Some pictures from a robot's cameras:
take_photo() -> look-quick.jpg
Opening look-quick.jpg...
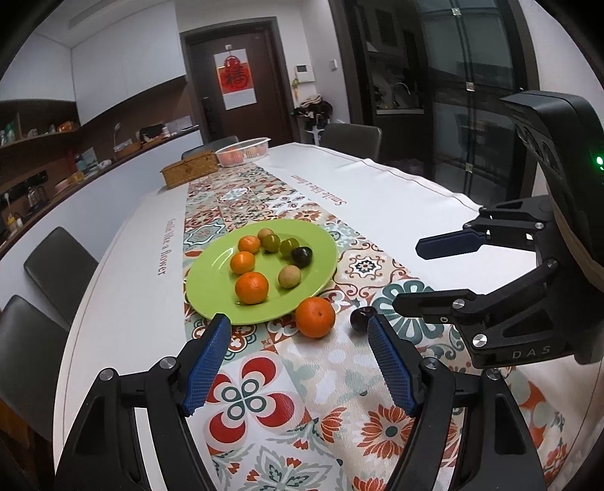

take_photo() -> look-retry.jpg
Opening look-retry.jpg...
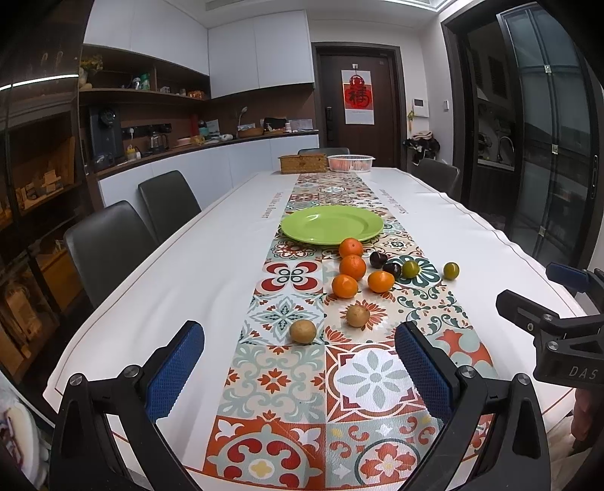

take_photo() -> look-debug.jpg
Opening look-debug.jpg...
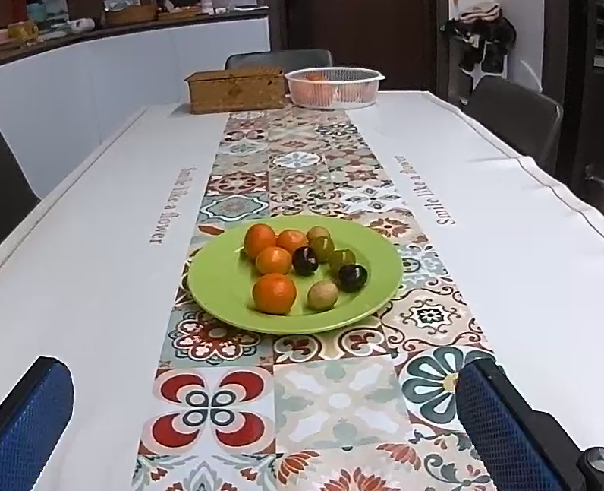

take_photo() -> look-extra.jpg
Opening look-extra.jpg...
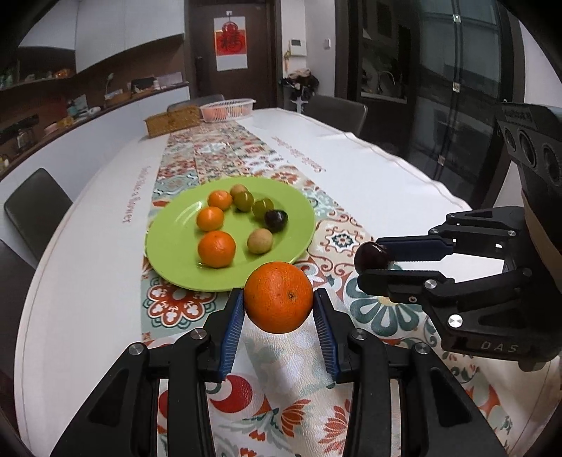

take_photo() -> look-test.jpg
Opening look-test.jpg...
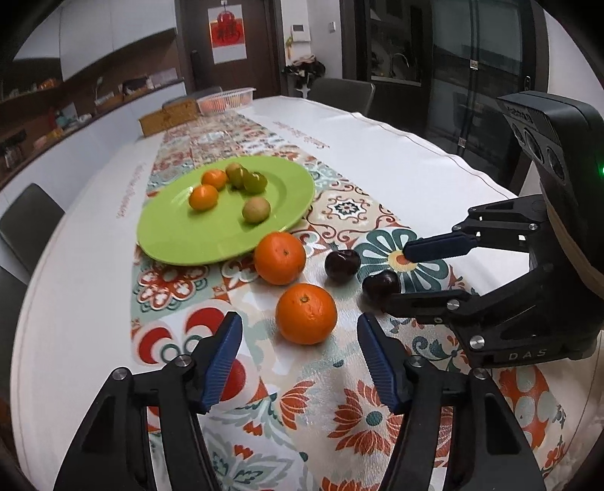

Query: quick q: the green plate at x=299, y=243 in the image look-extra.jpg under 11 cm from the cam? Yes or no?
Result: no
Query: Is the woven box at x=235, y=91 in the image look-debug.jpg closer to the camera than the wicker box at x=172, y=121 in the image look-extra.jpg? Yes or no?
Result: no
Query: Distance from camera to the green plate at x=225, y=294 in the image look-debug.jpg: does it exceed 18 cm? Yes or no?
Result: yes
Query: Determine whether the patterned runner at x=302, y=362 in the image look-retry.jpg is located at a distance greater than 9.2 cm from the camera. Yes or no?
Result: yes
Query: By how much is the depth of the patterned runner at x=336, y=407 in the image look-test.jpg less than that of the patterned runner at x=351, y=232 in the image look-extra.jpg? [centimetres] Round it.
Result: 15 cm
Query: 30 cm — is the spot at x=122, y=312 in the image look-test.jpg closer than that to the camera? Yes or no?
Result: yes
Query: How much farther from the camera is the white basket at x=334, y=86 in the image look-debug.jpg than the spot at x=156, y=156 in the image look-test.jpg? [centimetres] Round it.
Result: 62 cm
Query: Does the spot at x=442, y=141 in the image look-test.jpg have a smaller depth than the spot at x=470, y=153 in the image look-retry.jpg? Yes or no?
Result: yes
